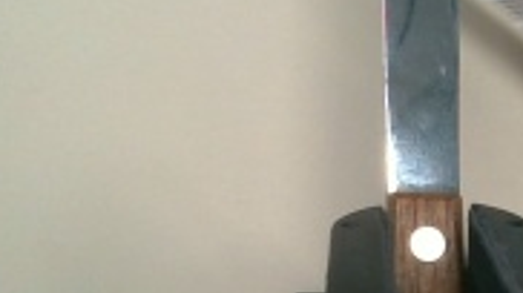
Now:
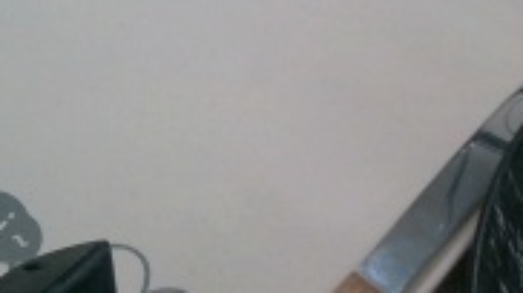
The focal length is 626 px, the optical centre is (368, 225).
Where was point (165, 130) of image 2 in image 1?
[58, 240]
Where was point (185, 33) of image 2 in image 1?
[102, 108]
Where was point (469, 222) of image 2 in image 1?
out of view
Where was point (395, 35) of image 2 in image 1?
[344, 146]
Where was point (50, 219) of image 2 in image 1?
out of view
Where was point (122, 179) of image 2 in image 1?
out of view
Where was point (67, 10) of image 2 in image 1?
out of view
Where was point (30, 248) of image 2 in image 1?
out of view
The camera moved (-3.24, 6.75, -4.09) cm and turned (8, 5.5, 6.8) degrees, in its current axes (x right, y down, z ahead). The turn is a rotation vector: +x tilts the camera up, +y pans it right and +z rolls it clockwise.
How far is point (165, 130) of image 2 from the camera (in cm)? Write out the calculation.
In image 1: (58, 240)
Lens distortion: small
Corrected for the turn = (58, 240) rotated by (-8, -5.5, -6.8) degrees = (-18, 375)
Disparity in y = 375 − 130 = 245 px
Pixels from centre = 375 − 225 = 150 px
Depth = (focal length × move down − pixels from centre × move ahead) / disparity = (626 × 6.75 − 150 × (-4.09)) / 245 = (4225.5 − (-613.5)) / 245 = 4839 / 245 = 19.8 cm
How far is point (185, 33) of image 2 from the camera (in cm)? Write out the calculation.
In image 1: (102, 108)
Lens distortion: small
Corrected for the turn = (102, 108) rotated by (-8, -5.5, -6.8) degrees = (25, 230)
Disparity in y = 230 − 33 = 197 px
Pixels from centre = 230 − 225 = 5 px
Depth = (focal length × move down − pixels from centre × move ahead) / disparity = (626 × 6.75 − 5 × (-4.09)) / 197 = (4225.5 − (-20.45)) / 197 = 4245.95 / 197 = 21.6 cm
